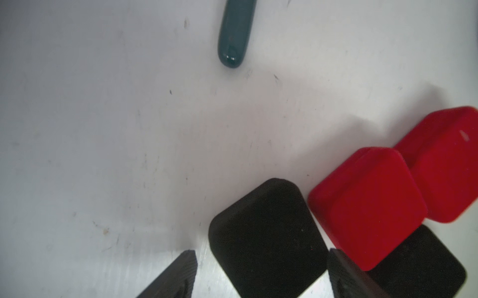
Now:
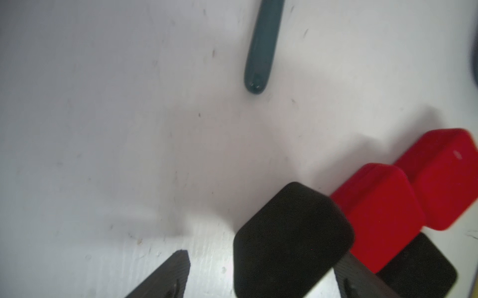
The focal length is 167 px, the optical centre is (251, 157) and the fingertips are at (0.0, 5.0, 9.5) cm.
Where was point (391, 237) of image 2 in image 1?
[387, 230]
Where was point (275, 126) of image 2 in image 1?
[256, 105]
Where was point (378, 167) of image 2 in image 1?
[373, 150]
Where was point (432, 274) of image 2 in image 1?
[436, 273]
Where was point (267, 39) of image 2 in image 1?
[244, 5]
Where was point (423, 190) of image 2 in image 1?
[425, 176]
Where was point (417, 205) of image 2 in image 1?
[418, 193]
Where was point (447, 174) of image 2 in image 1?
[454, 159]
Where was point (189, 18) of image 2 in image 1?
out of view
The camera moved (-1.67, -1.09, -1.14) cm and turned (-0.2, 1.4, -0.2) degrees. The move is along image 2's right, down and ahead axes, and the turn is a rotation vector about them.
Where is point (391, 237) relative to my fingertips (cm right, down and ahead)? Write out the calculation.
Same point in image 1: (387, 230)
Lens distortion: small
Without the rotation = (387, 230) rotated by (0.2, -1.4, 0.2) degrees = (380, 228)
Shift in x = 380 − 391 = -11 px
Pixels from centre = 380 − 251 = 129 px
Depth = (focal length × move right − pixels from centre × move ahead) ÷ shift = (167 × (-1.67) − 129 × (-1.14)) ÷ (-11) = (-278.89 − (-147.06)) ÷ (-11) = -131.83 ÷ (-11) = 12.0 cm
Right of the camera ≈ 10.0 cm
Down from the camera ≈ 5.3 cm
From the fingertips = (right, down, depth) − fingertips = (10.0, 5.3, 12.0) − (0.0, 5.0, 9.5) = (10.0, 0.3, 2.5) cm
Is that point where the fingertips would close? no
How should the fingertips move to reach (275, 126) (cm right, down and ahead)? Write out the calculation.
Same point in image 1: (256, 105)
Lens distortion: small
Without the rotation = (256, 105) rotated by (0.2, -1.4, 0.2) degrees = (252, 104)
Shift in x = 252 − 275 = -23 px
Pixels from centre = 252 − 251 = 1 px
Depth = (focal length × move right − pixels from centre × move ahead) ÷ shift = (167 × (-1.67) − 1 × (-1.14)) ÷ (-23) = (-278.89 − (-1.14)) ÷ (-23) = -277.75 ÷ (-23) = 12.1 cm
Right of the camera = (x − centre x) × depth ÷ focal length = (275 − 251) × 12.1 ÷ 167 = 1.7 cm
Down from the camera = (y − centre y) × depth ÷ focal length = (126 − 157) × 12.1 ÷ 167 = -2.2 cm
From the fingertips = (right, down, depth) − fingertips = (1.7, -2.2, 12.1) − (0.0, 5.0, 9.5) = (1.7, -7.2, 2.6) cm
Is that point where the fingertips would close? no
